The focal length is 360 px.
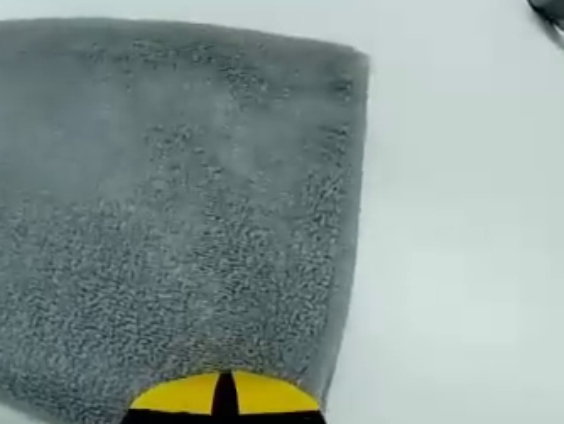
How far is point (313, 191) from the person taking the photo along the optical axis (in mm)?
150

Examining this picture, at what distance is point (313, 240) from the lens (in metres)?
0.142

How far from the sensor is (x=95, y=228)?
0.401 feet

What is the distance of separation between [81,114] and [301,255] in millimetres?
115

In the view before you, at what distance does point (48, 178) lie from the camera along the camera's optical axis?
12.5cm

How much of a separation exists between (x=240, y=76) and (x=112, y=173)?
0.078 metres

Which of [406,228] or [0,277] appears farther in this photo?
[406,228]

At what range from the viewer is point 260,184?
0.478 feet

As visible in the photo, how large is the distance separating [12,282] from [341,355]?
0.437 ft

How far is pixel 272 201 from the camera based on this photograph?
0.144 m

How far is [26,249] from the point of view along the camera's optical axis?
113mm

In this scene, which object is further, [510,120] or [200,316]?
[510,120]

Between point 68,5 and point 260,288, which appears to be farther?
point 68,5

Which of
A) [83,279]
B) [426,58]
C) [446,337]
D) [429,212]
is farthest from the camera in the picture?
[426,58]

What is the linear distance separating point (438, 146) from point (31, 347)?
214 millimetres

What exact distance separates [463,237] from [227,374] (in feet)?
0.432

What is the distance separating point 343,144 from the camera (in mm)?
164

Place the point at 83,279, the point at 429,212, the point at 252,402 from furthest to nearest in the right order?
the point at 429,212 > the point at 83,279 > the point at 252,402

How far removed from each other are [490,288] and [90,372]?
0.606 feet

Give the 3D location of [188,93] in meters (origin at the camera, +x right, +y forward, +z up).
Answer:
(-0.042, 0.156, 0.055)

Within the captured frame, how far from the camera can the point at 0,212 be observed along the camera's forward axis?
115 millimetres

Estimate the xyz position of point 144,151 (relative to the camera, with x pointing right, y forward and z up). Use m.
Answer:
(-0.056, 0.139, 0.026)

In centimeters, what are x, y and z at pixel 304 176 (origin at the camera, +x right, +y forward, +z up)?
(1.0, 15.2, 1.5)
